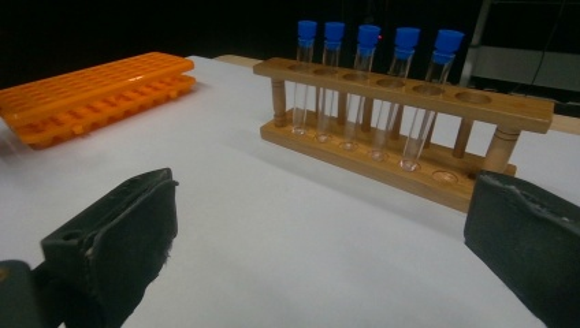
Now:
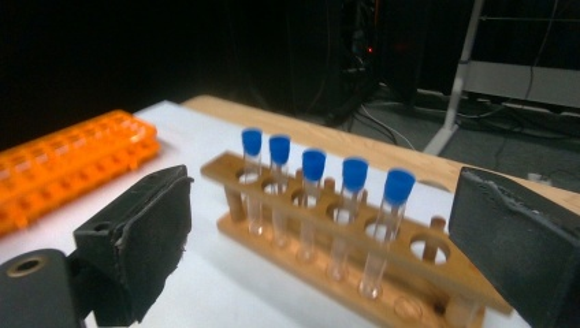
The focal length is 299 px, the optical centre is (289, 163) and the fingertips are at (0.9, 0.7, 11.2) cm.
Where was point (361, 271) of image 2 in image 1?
[400, 154]
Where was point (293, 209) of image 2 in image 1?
[346, 83]
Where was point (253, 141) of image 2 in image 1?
[309, 27]
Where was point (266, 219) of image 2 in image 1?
[308, 124]
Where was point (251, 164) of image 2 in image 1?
[302, 56]
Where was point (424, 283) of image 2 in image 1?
[458, 162]
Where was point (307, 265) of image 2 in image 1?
[349, 152]
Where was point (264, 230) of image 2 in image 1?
[306, 132]
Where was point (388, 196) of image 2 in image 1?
[436, 52]
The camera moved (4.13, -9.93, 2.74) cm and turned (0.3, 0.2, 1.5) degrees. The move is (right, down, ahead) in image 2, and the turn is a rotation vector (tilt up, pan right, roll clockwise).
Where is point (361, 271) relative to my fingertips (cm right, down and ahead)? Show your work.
In image 1: (400, 154)
Lens distortion: small
With the camera's turn undone = (400, 154) rotated by (-0.3, -0.2, -1.5) degrees = (399, 153)
Parallax in y = 153 - 271 = -118 px
Pixels from centre = 153 - 163 = -10 px
Depth = (focal length * move down - pixels from centre * move ahead) / parallax = (299 * (-9.93) - (-10) * 2.74) / (-118) = (-2969.07 - (-27.4)) / (-118) = -2941.67 / (-118) = 24.9 cm
Right of the camera = (x - centre x) * depth / focal length = (361 - 289) * 24.9 / 299 = 6.0 cm
Down from the camera = (y - centre y) * depth / focal length = (271 - 163) * 24.9 / 299 = 9.0 cm
From the fingertips = (right, down, depth) - fingertips = (6.0, 9.0, 24.9) - (0.9, 0.7, 11.2) = (5.1, 8.3, 13.7) cm
Between the fingers? no
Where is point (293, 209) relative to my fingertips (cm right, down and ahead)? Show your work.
In image 1: (346, 83)
Lens distortion: small
With the camera's turn undone = (346, 83) rotated by (-0.3, -0.2, -1.5) degrees = (343, 83)
Parallax in y = 83 - 209 = -126 px
Pixels from centre = 83 - 163 = -80 px
Depth = (focal length * move down - pixels from centre * move ahead) / parallax = (299 * (-9.93) - (-80) * 2.74) / (-126) = (-2969.07 - (-219.2)) / (-126) = -2749.87 / (-126) = 21.8 cm
Right of the camera = (x - centre x) * depth / focal length = (293 - 289) * 21.8 / 299 = 0.3 cm
Down from the camera = (y - centre y) * depth / focal length = (209 - 163) * 21.8 / 299 = 3.4 cm
From the fingertips = (right, down, depth) - fingertips = (0.3, 3.4, 21.8) - (0.9, 0.7, 11.2) = (-0.6, 2.7, 10.6) cm
Between the fingers? no
